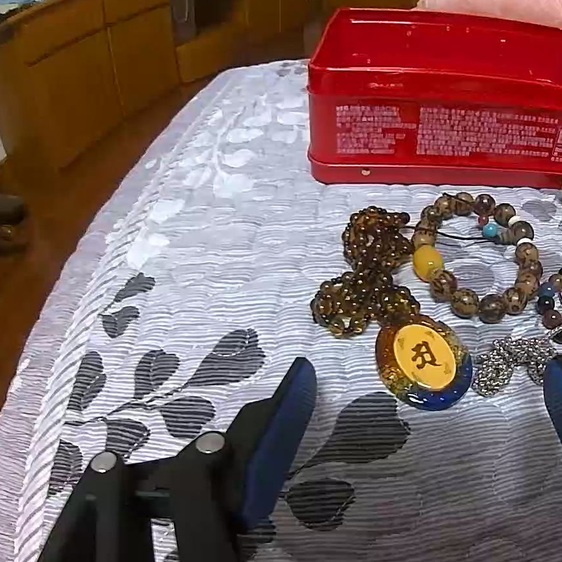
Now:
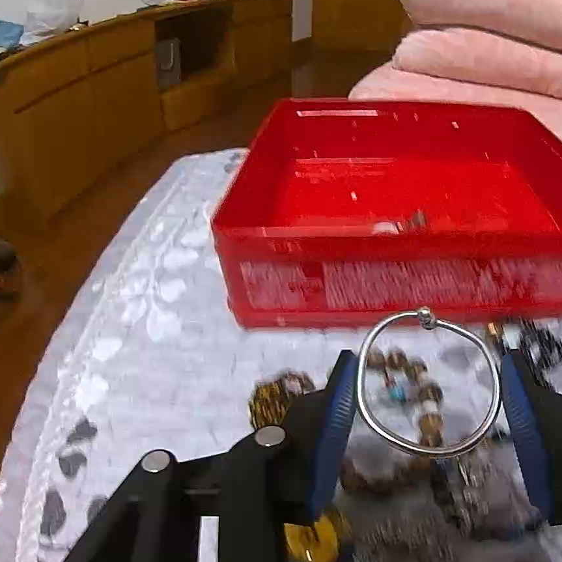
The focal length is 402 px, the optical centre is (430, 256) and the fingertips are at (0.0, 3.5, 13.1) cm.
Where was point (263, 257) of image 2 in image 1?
[358, 100]
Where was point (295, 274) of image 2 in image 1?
[390, 116]
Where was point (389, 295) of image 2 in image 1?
[476, 144]
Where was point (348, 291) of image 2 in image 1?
[439, 137]
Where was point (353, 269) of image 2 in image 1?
[448, 113]
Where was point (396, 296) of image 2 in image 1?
[482, 146]
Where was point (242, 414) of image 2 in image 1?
[332, 251]
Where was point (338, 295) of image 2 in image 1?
[429, 141]
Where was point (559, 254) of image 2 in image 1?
out of view
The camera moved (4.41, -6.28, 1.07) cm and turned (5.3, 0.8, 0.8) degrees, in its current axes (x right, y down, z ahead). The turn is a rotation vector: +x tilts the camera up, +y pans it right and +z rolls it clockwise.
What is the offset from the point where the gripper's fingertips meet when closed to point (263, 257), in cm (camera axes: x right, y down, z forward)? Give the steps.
Same point in image 1: (358, 100)
Lens distortion: too large to triangulate
Depth by eye ≈ 18.5 cm
Right of the camera ≈ -8.2 cm
Down from the camera ≈ 0.1 cm
Offset = (right, down, depth) - fingertips = (-8.2, 0.1, 18.5) - (0.0, 3.5, 13.1) = (-8.2, -3.4, 5.4) cm
Is that point where the fingertips would close? no
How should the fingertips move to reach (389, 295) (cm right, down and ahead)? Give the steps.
Same point in image 1: (476, 144)
Lens distortion: small
With the camera's turn undone = (476, 144) rotated by (-5.3, -0.8, -0.8) degrees = (468, 183)
Shift in y = 183 - 295 = -112 px
Pixels from centre = 183 - 256 = -73 px
Depth = (focal length · move down - pixels from centre · move ahead) / shift = (402 · (-6.28) - (-73) · 1.07) / (-112) = (-2524.56 - (-78.11)) / (-112) = -2446.45 / (-112) = 21.8 cm
Right of the camera = (x - centre x) · depth / focal length = (389 - 430) · 21.8 / 402 = -2.2 cm
Down from the camera = (y - centre y) · depth / focal length = (295 - 256) · 21.8 / 402 = 2.1 cm
Offset = (right, down, depth) - fingertips = (-2.2, 2.1, 21.8) - (0.0, 3.5, 13.1) = (-2.2, -1.4, 8.7) cm
Is that point where the fingertips would close? no
